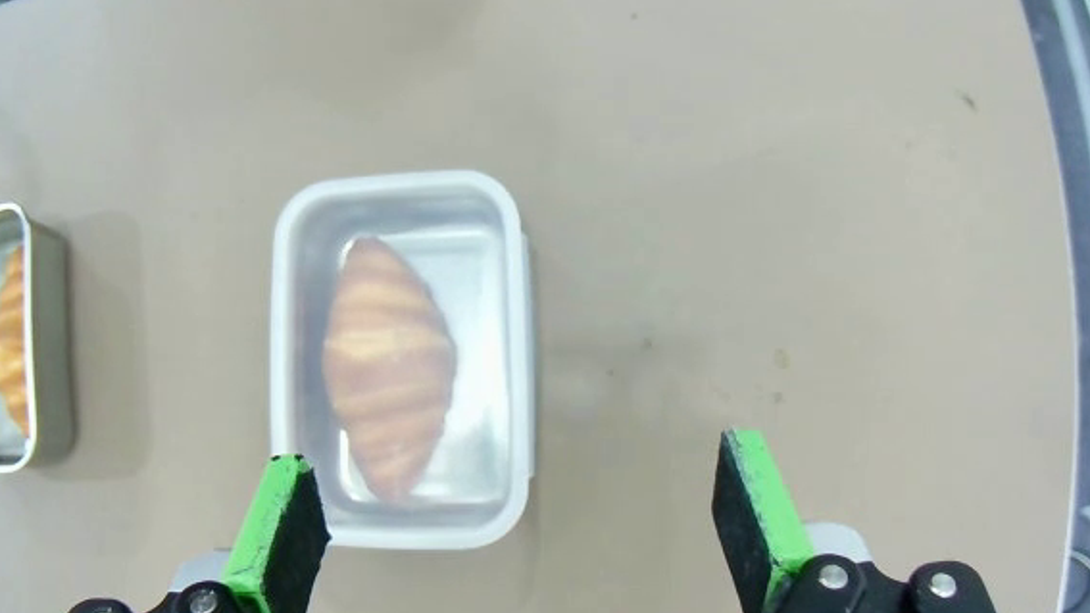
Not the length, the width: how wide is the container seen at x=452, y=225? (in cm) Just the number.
13.5

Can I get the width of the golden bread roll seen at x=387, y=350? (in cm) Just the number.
7.1

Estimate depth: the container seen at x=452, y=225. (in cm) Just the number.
40.2

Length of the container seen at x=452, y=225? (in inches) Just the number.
7.6

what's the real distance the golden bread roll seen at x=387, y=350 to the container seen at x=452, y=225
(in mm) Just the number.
87

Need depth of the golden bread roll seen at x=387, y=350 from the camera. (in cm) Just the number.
35.7

